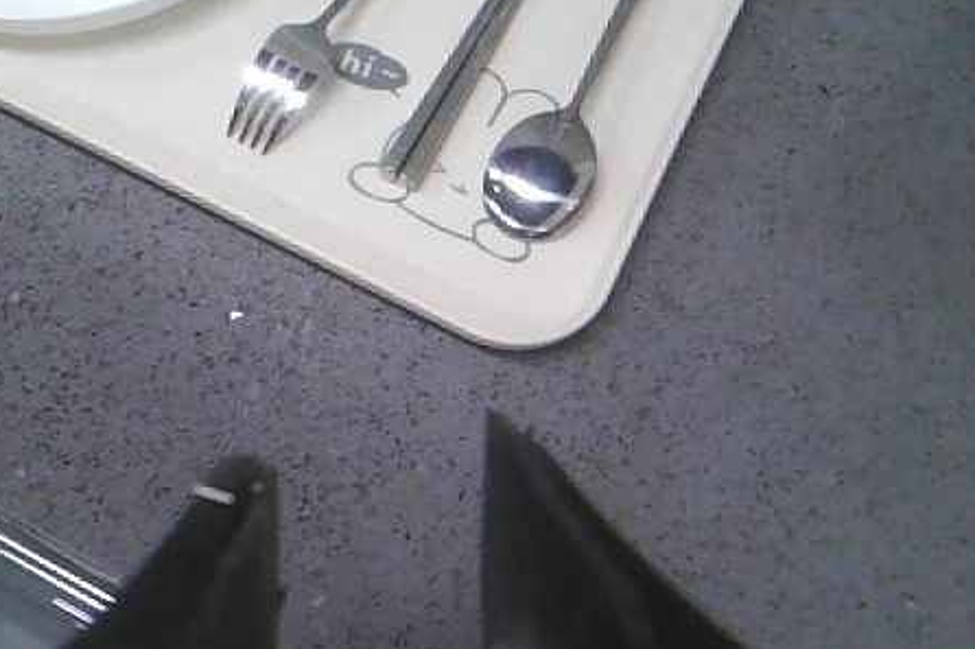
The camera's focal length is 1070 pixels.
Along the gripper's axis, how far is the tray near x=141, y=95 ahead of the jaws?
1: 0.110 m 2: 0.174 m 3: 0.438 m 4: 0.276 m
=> 4
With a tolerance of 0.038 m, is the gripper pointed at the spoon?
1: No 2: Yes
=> 1
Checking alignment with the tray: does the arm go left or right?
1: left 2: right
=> 1
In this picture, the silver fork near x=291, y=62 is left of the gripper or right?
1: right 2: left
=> 2
